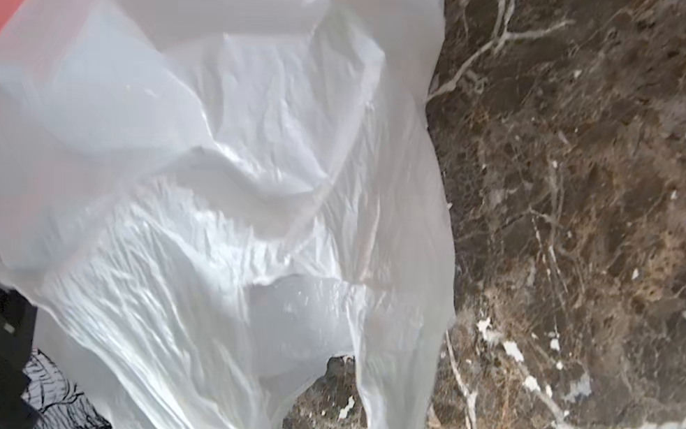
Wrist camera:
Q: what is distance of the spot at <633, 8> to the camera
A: roughly 8.8 in
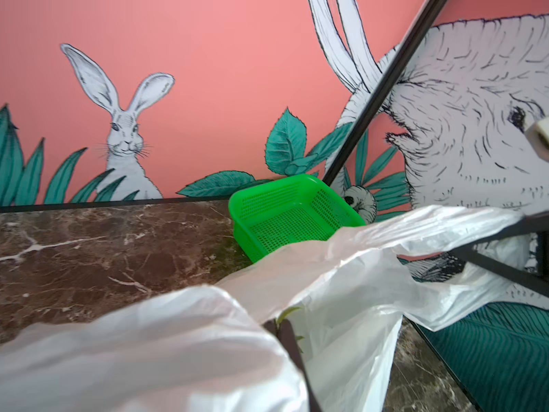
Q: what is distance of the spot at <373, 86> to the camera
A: roughly 28.1 in
